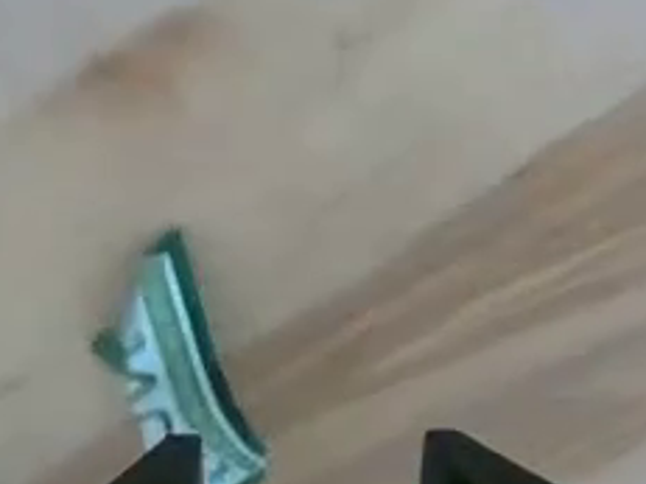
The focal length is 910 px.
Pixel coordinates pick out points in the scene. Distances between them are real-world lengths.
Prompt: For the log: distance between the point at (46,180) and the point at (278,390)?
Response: Looks like 5.6 centimeters.

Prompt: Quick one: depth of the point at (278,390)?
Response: Somewhere near 16.6 centimeters.

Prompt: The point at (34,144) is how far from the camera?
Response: It's about 15.4 centimeters away.

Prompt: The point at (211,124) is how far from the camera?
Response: 15.4 centimeters, roughly.

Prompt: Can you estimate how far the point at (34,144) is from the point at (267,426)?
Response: Straight line: 6.6 centimeters.

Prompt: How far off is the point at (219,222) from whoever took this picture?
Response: I'd say 15.8 centimeters.

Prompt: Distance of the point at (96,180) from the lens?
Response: The depth is 15.6 centimeters.

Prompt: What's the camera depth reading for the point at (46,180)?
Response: Its depth is about 15.5 centimeters.

